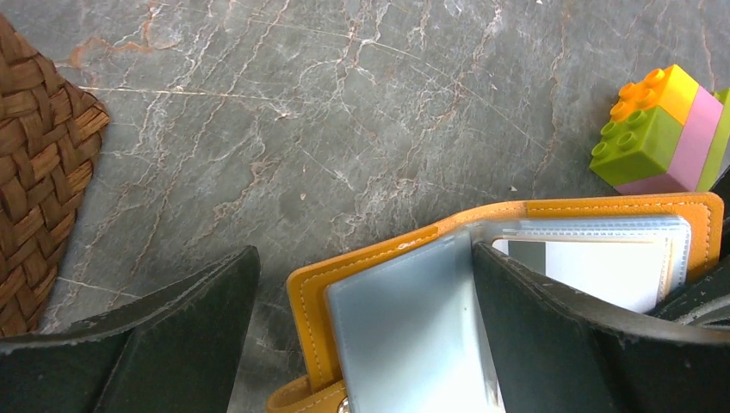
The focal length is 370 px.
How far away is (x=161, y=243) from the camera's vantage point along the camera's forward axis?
145 mm

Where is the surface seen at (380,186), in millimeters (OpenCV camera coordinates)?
(4, -10, 175)

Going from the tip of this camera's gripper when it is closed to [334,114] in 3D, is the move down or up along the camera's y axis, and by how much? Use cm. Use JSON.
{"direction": "up", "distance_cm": 6.3}

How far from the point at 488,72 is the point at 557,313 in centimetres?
15.8

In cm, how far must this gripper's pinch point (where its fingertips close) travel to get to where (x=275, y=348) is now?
5.3

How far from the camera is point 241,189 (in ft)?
0.515

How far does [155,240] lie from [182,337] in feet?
0.236

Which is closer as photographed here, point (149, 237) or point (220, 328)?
point (220, 328)

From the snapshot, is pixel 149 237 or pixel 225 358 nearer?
pixel 225 358

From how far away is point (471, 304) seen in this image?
14.3cm

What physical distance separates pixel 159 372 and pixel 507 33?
228 mm

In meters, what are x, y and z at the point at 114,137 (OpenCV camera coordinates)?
(-0.102, -0.028, 0.147)

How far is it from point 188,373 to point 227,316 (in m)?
0.026

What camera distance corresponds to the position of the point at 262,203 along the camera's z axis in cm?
15.8

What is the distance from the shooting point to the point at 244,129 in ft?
0.530

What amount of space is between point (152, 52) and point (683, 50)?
328 millimetres

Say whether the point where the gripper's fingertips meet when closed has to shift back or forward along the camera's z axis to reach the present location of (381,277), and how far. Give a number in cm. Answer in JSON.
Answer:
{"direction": "back", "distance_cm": 2.5}

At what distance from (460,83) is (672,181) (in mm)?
120

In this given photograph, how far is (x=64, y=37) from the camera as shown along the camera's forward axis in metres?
0.148

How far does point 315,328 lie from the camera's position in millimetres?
118

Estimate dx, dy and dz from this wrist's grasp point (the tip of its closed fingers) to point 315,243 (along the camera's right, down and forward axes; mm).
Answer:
(-22, -3, 13)

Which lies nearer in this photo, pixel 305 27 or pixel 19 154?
pixel 19 154

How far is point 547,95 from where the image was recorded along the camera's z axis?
0.214m

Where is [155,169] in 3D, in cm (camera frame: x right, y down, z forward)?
(-8.7, -1.5, 14.9)

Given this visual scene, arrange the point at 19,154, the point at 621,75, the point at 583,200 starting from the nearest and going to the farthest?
the point at 19,154, the point at 583,200, the point at 621,75

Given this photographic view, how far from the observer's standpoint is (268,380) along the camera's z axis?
0.483ft

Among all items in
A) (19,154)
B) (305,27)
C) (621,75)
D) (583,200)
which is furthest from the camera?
(621,75)
